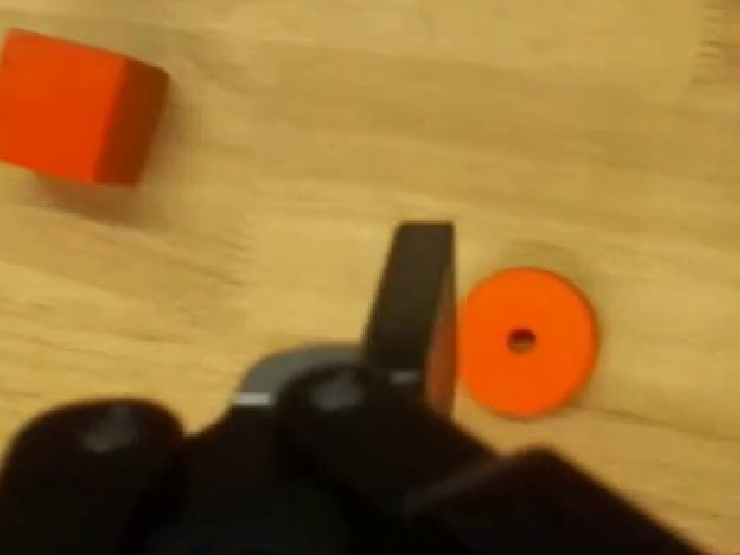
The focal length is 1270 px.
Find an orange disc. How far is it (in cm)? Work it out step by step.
Location: (523, 317)
Edges: (528, 268), (528, 415)
Size in the image = 415 - 268 = 147 px
True size: about 3.7 cm
Distance from the camera = focal length * true size / size in the image = 1270 * 3.7 / 147 = 32.0 cm
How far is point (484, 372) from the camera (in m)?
0.32
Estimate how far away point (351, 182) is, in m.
0.34
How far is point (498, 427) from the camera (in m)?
0.33
